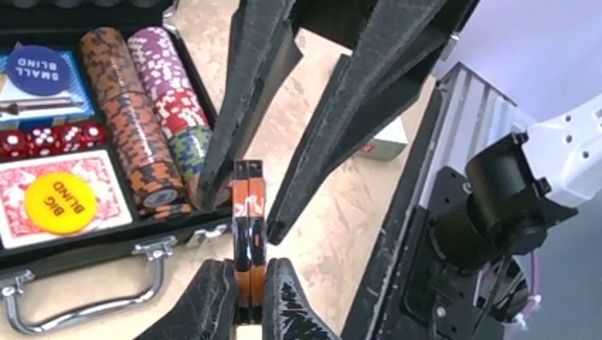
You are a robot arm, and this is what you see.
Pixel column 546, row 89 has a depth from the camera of 79.2 centimeters.
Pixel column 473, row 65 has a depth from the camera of 80.6 centimeters.
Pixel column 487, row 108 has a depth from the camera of 79.2 centimeters.
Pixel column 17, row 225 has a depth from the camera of 40.5 centimeters.
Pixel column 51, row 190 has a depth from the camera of 42.2 centimeters.
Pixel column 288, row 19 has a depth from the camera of 14.7 centimeters.
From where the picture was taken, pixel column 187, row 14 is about 63.2 centimeters away.
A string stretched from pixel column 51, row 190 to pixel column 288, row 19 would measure 32.8 centimeters.
